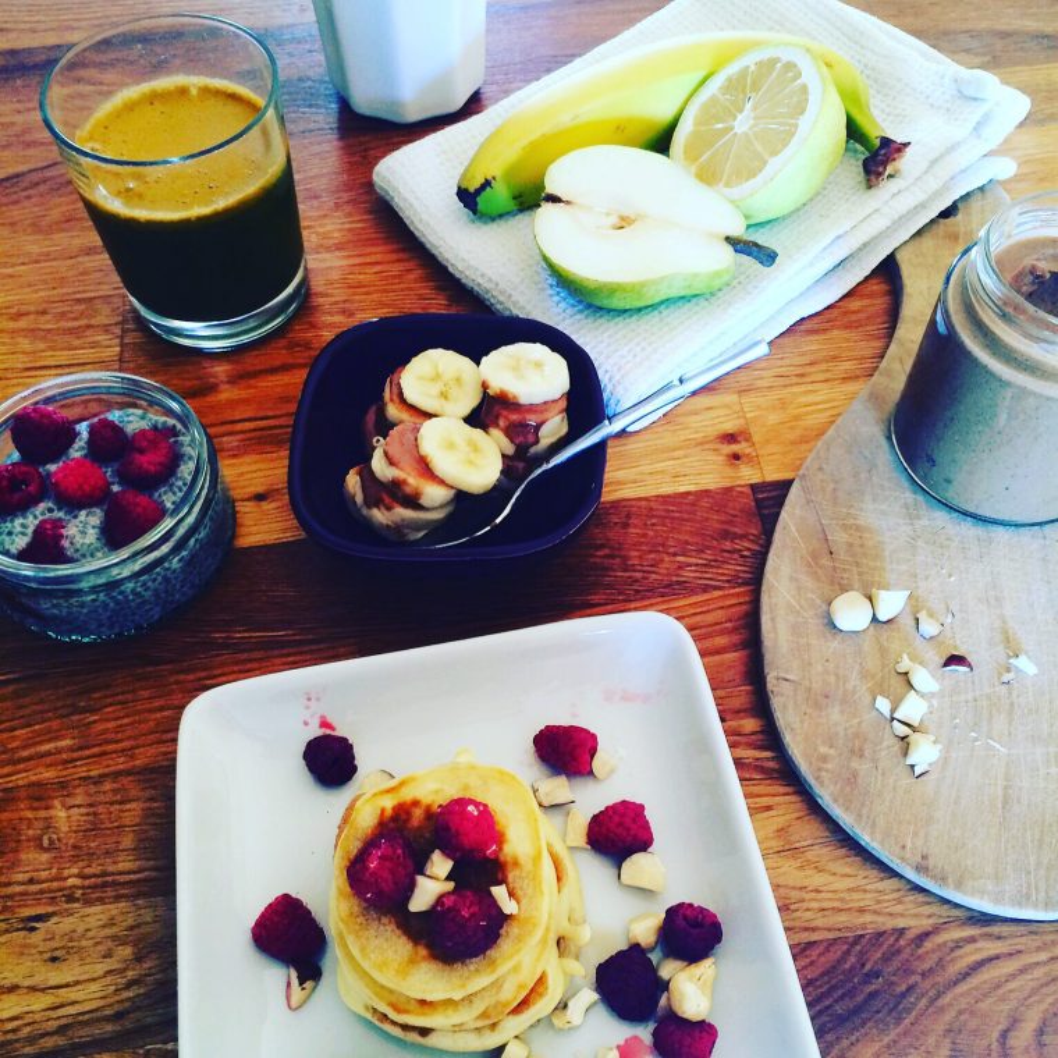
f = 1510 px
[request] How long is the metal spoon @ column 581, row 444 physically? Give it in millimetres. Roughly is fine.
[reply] Roughly 136 millimetres at its longest.
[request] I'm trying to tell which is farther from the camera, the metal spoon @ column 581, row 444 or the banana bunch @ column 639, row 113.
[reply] The banana bunch lies farther out.
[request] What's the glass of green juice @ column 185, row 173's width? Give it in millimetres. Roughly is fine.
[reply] Somewhere near 74 millimetres.
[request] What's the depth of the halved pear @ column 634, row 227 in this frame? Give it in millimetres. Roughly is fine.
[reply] Estimated at 550 millimetres.
